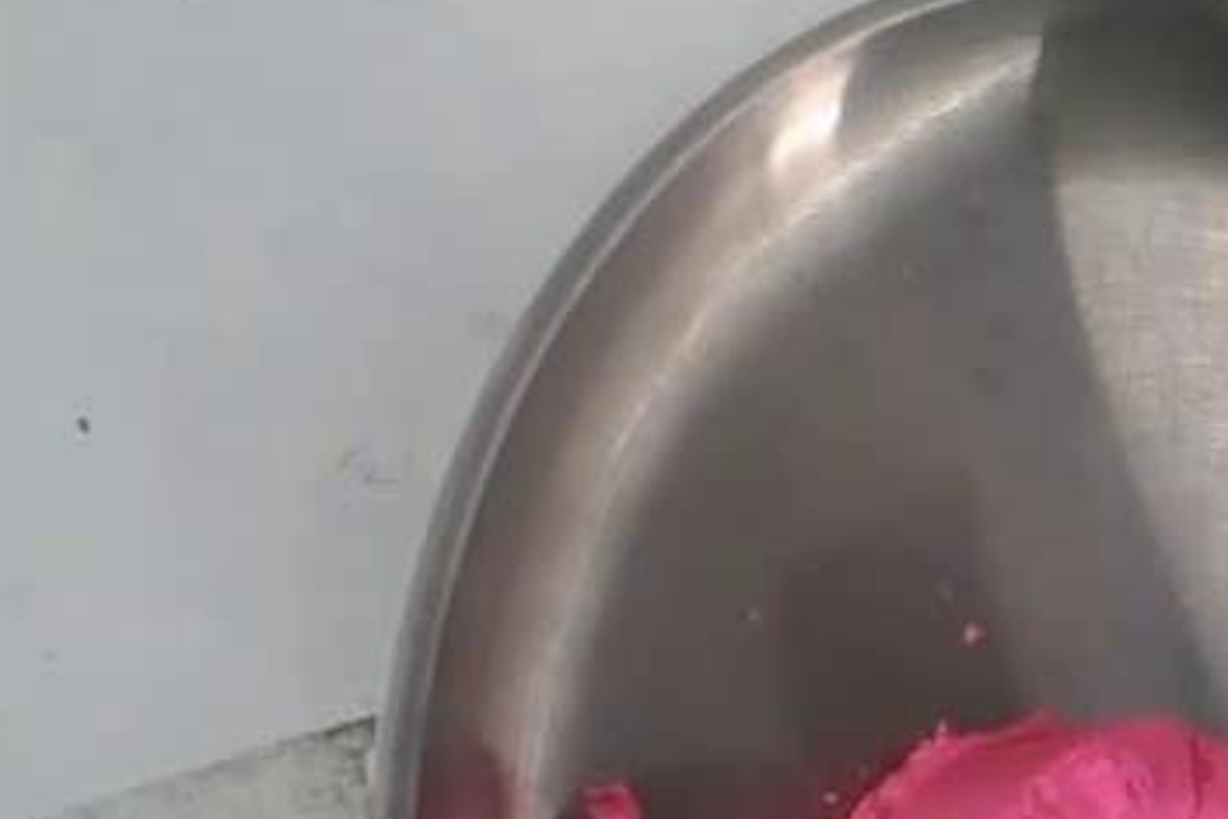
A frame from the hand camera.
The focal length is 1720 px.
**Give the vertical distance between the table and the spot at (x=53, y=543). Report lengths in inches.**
0.0

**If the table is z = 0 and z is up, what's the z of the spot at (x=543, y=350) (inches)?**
0.6

